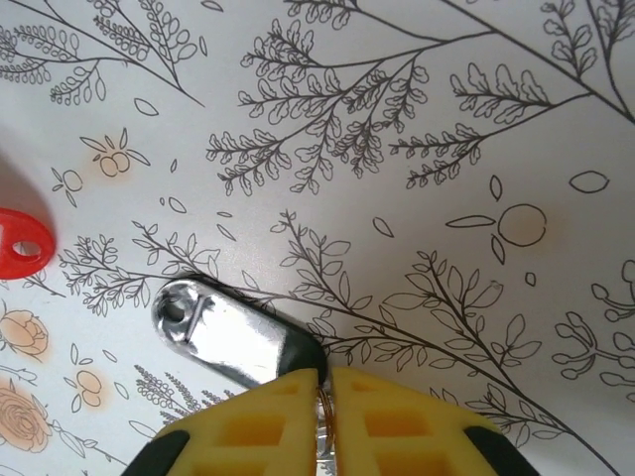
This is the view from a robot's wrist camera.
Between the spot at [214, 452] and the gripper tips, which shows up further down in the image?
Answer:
The spot at [214, 452].
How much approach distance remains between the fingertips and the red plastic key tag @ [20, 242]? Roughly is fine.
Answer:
0.03 metres.
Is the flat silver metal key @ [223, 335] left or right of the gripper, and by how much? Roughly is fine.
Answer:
Left: 0.03 metres.
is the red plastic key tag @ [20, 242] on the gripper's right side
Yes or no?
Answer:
No.
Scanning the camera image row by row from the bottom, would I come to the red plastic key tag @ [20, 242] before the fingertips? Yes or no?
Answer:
No.
